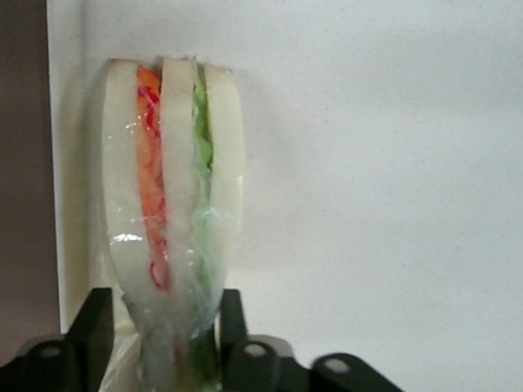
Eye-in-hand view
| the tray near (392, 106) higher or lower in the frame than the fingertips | higher |
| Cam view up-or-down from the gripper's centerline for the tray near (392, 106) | up |
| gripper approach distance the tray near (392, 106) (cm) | 4.5 |
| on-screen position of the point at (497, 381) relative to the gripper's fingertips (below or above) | below |
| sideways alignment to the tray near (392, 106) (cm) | right 9.3 |
